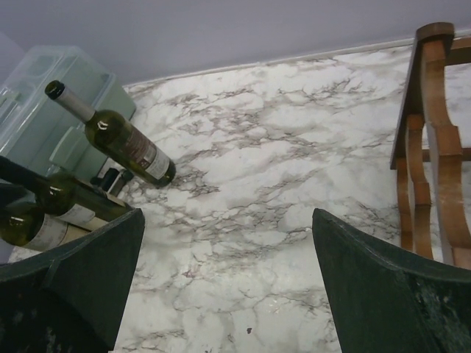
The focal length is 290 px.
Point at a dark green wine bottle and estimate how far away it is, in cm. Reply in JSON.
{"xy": [110, 132], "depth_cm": 48.1}
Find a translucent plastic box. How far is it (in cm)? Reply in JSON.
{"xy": [43, 139], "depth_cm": 59.3}
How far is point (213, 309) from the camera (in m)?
0.488
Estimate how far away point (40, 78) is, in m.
0.611
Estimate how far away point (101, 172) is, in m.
0.728
